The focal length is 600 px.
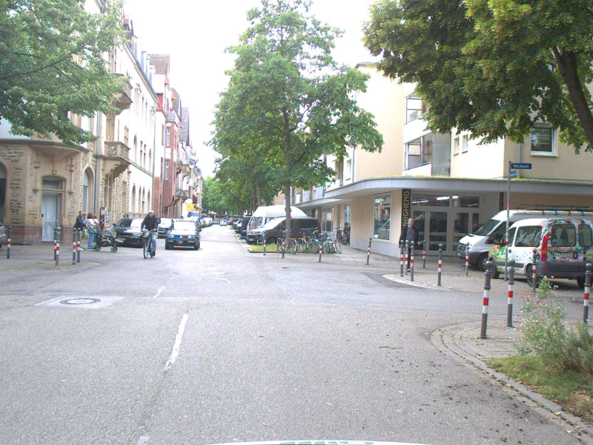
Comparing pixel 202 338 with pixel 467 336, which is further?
pixel 467 336

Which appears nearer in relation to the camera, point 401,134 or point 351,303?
point 351,303

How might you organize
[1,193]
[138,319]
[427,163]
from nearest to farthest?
[138,319], [1,193], [427,163]

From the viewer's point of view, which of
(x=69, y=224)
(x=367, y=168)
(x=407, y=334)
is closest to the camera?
(x=407, y=334)

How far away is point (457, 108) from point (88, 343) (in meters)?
13.5

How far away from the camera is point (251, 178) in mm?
61609

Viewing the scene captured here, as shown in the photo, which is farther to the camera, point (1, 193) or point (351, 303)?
point (1, 193)

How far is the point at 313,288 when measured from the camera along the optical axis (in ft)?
43.6

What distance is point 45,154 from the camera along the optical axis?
91.9 ft

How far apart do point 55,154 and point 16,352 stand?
23373mm

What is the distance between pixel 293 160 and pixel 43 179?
40.7ft

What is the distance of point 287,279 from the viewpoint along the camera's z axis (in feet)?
49.3

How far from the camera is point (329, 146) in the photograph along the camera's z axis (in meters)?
30.0

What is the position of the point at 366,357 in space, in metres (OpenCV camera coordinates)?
(0.78, 1.43, 6.67)

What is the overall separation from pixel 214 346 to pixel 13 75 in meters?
16.3

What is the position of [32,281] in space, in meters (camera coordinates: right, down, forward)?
(-5.85, 1.25, 13.28)

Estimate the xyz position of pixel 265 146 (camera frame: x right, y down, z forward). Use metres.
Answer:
(-1.83, -4.22, 34.93)

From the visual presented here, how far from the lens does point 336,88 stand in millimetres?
30105

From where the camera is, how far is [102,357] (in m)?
6.42

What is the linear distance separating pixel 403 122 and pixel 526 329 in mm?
37958

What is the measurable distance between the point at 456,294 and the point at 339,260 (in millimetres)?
11519

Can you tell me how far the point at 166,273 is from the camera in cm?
1550

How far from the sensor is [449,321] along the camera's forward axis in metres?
9.81
